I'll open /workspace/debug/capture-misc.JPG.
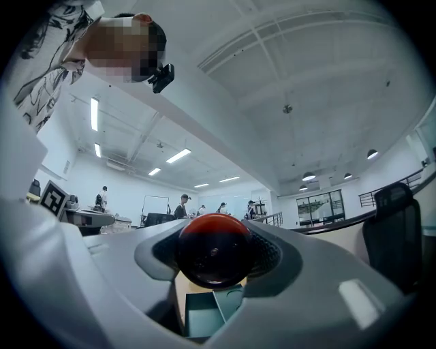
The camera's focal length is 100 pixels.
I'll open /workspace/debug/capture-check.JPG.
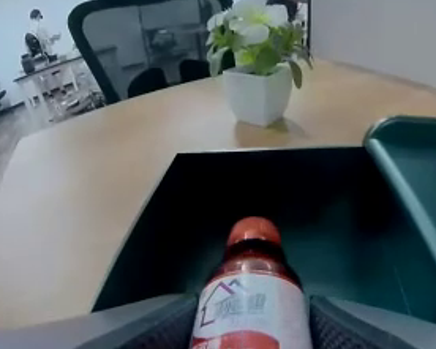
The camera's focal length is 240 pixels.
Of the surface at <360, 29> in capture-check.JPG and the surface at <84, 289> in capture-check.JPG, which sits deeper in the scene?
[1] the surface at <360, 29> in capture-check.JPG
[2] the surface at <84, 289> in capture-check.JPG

[1] the surface at <360, 29> in capture-check.JPG

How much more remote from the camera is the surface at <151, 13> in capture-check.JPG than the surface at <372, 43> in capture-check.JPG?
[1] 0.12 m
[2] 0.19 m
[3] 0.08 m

[2] 0.19 m

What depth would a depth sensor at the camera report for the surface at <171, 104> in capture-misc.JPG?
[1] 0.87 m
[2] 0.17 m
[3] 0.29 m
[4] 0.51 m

[1] 0.87 m

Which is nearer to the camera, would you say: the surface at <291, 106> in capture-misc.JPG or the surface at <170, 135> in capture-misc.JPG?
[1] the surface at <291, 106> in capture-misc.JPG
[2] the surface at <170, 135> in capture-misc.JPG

[1] the surface at <291, 106> in capture-misc.JPG

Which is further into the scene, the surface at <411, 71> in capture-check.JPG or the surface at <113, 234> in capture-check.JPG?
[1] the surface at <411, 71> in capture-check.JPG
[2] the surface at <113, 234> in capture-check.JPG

[1] the surface at <411, 71> in capture-check.JPG

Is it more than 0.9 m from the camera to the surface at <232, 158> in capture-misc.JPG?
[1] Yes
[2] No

[1] Yes

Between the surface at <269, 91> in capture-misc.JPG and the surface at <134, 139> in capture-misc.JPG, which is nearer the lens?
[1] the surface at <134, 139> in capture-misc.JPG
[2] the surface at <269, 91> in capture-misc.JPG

[2] the surface at <269, 91> in capture-misc.JPG

